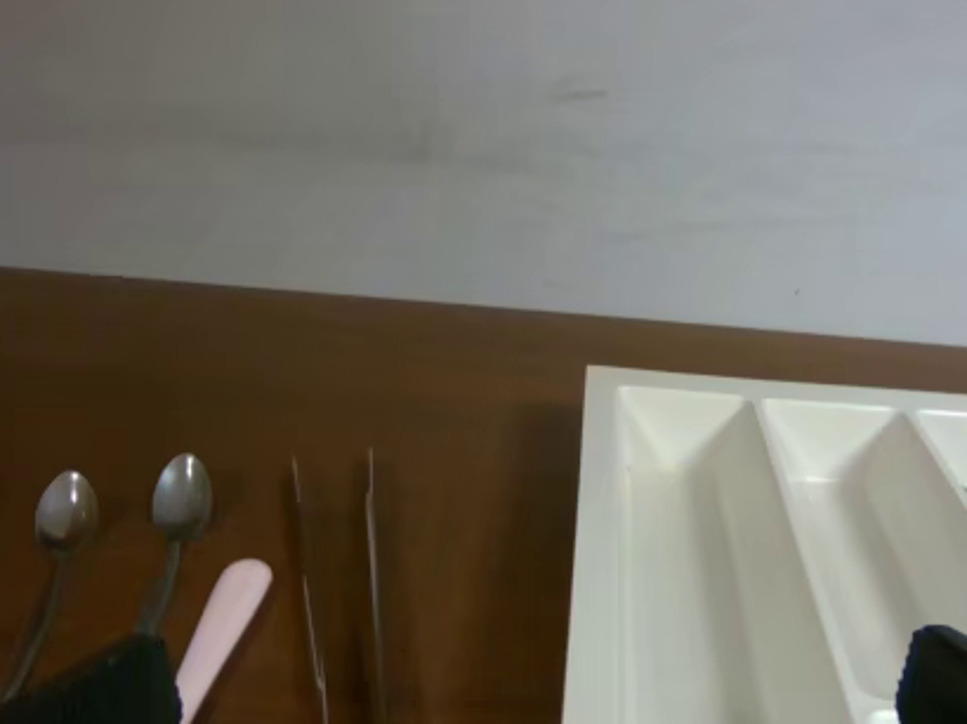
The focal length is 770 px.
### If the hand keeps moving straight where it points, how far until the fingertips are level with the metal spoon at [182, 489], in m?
About 0.244 m along the axis.

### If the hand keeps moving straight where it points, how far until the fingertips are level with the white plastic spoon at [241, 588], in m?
About 0.192 m along the axis.

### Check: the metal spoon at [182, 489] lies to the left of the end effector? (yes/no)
yes

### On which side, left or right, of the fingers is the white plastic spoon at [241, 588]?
Left for the white plastic spoon at [241, 588].

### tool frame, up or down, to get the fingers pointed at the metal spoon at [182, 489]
In the gripper's own frame, pointing straight at the metal spoon at [182, 489] requires the gripper to move down.

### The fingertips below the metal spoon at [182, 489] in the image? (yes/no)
Yes.

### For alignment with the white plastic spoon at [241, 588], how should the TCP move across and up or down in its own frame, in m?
It's 0.133 m to the left and 0.148 m down.

